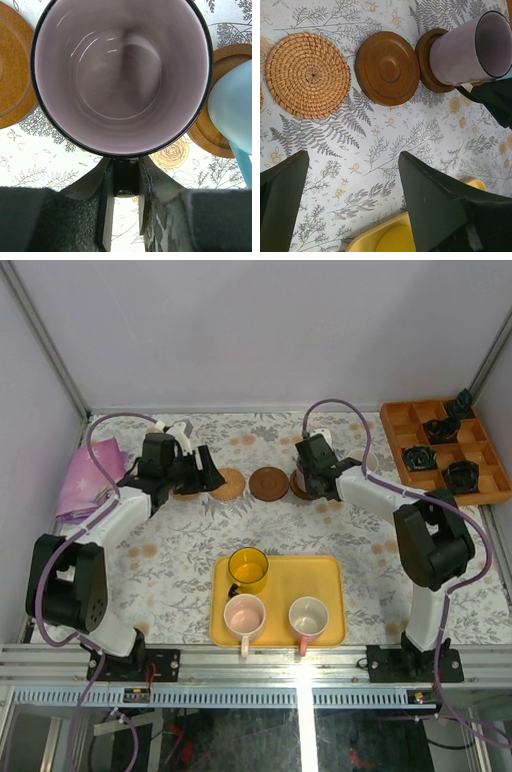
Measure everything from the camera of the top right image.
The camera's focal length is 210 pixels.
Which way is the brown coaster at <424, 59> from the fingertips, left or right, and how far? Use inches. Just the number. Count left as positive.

-4.4

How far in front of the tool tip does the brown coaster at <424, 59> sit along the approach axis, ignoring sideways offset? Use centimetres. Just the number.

21.6

